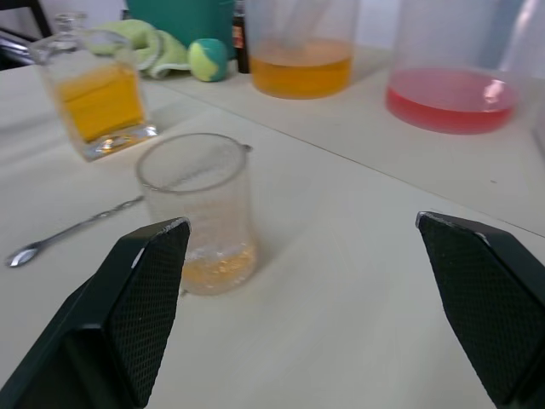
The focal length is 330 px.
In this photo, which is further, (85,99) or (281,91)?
(281,91)

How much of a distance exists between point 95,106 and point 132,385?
363 mm

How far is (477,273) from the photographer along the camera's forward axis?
2.86 inches

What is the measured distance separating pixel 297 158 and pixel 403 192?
0.384 feet

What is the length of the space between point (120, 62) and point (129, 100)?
4.1 cm

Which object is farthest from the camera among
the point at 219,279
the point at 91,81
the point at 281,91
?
the point at 281,91

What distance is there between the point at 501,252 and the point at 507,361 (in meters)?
0.021

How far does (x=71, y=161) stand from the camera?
380 mm

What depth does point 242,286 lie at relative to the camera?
9.48 inches

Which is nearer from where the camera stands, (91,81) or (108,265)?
(108,265)

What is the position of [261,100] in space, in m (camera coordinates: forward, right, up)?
(0.501, -0.020, 0.153)

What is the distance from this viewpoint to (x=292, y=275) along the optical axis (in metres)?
0.246

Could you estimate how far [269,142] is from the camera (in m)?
0.398

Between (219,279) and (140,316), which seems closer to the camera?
(140,316)

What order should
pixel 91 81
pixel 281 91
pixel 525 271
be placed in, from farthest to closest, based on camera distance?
pixel 281 91, pixel 91 81, pixel 525 271

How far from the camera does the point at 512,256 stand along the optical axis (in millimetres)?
67

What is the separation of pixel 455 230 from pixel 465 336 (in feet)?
0.083

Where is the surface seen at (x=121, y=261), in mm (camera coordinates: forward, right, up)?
(68, -31, -12)

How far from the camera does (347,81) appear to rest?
0.532m

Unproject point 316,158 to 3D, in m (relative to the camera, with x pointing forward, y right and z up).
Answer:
(0.368, 0.046, 0.047)

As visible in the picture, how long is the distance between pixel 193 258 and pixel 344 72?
41.2 cm

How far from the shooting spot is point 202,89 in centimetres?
53.3

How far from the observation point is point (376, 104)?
0.481 m
